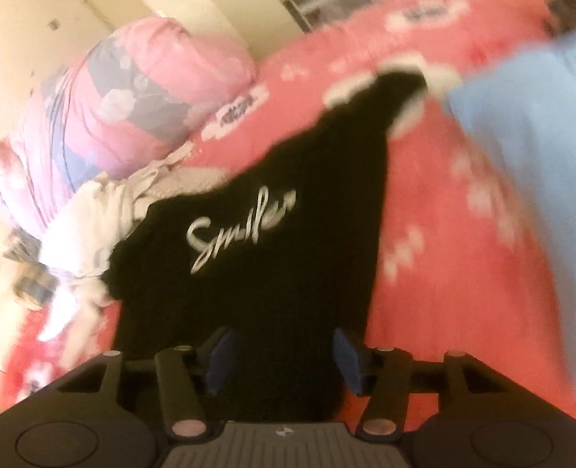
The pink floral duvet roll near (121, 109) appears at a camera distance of 78.2 cm.
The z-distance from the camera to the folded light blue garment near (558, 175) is 12.6 cm.
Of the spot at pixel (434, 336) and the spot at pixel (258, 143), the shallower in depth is the spot at pixel (434, 336).
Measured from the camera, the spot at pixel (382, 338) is 19.9 cm away.
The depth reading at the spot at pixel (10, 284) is 82.0 cm.
